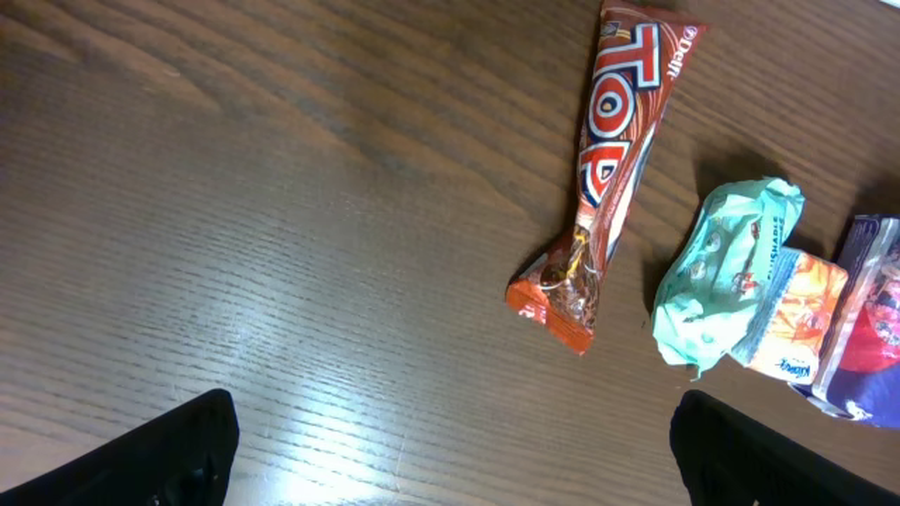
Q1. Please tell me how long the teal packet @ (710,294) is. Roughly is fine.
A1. 110 millimetres

